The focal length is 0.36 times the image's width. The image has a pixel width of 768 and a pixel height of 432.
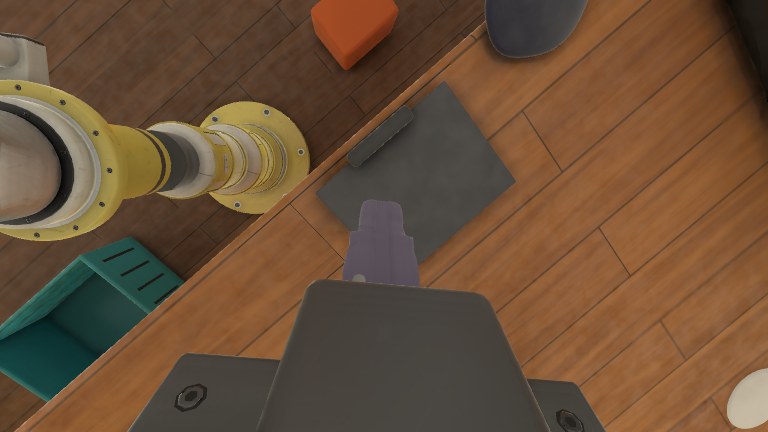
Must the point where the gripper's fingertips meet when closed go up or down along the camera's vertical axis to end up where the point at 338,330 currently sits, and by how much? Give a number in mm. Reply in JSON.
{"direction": "down", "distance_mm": 16}

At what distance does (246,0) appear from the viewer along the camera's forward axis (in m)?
1.078

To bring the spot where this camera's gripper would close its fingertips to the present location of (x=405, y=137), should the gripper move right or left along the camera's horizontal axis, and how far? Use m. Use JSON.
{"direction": "right", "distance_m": 0.035}

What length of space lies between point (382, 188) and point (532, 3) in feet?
1.180

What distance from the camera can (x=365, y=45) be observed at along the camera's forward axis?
1.039 meters

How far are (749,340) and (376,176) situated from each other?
95.9 cm

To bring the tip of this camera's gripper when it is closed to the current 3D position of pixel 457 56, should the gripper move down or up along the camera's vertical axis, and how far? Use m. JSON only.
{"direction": "up", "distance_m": 0.260}

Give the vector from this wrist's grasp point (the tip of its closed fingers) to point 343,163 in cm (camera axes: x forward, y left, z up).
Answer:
(33.0, 6.6, 8.6)

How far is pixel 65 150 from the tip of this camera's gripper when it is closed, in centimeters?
36.2

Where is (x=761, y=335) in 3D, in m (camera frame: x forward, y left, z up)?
(0.700, -0.881, -0.279)

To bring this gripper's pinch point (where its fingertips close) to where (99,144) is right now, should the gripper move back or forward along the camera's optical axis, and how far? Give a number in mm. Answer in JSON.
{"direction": "forward", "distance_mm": 166}

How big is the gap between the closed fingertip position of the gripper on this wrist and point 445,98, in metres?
0.357

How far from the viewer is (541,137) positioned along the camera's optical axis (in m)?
0.536

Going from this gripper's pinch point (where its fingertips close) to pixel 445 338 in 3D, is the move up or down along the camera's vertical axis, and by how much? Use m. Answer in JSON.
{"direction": "down", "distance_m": 0.018}

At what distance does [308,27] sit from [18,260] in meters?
1.411

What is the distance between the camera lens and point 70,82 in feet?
3.459

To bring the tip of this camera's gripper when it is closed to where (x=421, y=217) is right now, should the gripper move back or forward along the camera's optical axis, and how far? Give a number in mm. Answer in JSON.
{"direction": "forward", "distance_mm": 324}

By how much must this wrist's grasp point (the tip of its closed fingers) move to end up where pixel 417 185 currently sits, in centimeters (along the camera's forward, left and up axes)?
(31.3, -5.6, 4.8)

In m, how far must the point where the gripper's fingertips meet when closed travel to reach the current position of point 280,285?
0.417

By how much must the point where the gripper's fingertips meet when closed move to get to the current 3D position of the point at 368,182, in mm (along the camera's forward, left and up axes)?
(301, 22, 52)
